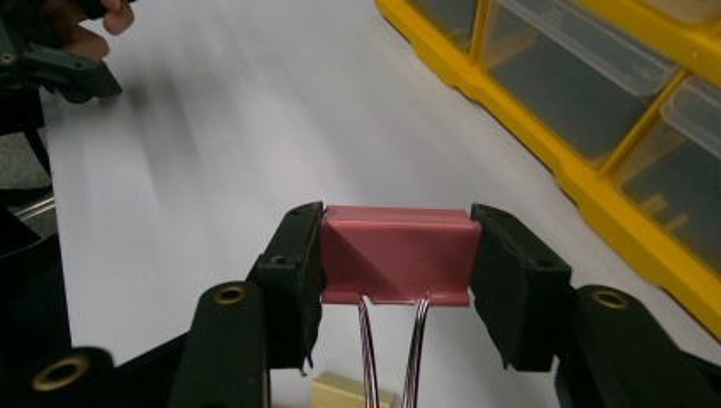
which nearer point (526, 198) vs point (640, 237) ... Point (640, 237)
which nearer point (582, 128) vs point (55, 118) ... Point (582, 128)
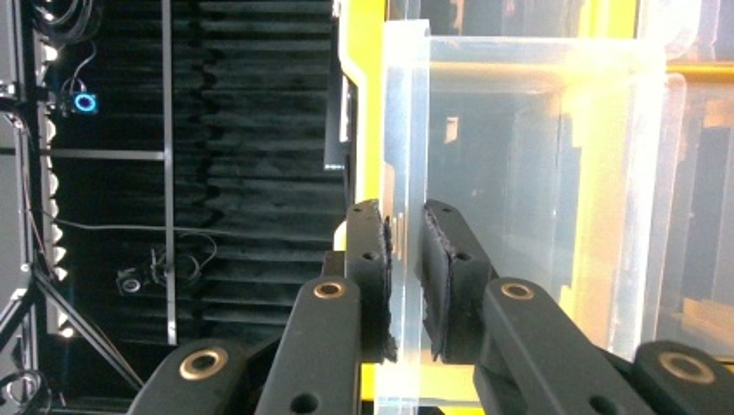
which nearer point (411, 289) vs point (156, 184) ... Point (411, 289)
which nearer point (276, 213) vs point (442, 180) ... Point (442, 180)
